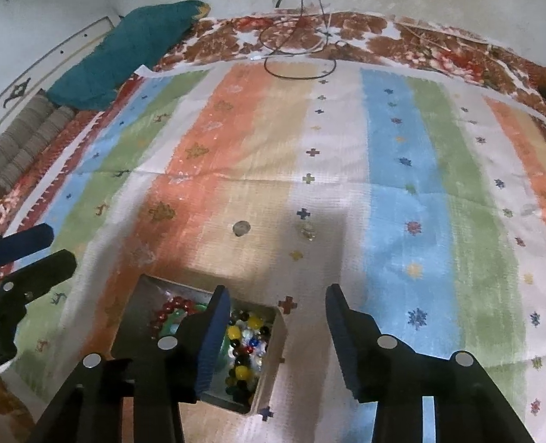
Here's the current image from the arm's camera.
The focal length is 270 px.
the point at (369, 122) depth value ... 41.3 cm.
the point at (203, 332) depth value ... 8.4 cm.
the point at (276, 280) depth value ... 28.1 cm.
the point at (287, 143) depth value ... 40.2 cm.
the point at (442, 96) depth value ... 46.5 cm.
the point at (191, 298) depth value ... 24.6 cm.
